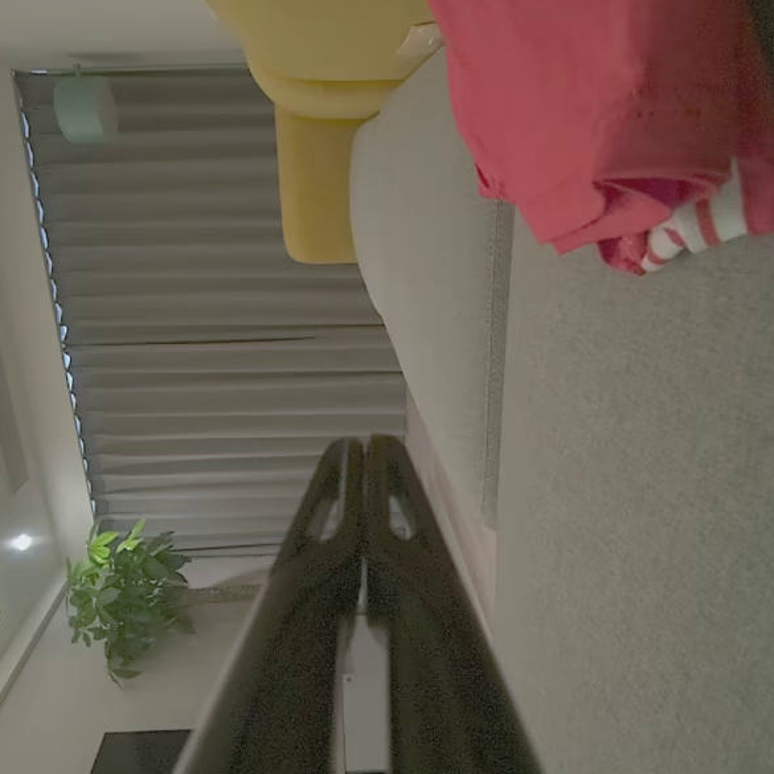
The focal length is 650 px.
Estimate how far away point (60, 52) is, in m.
2.883
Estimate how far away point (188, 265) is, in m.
3.811
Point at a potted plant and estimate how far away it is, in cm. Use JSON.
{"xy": [125, 580], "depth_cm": 354.4}
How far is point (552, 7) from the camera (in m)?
0.176
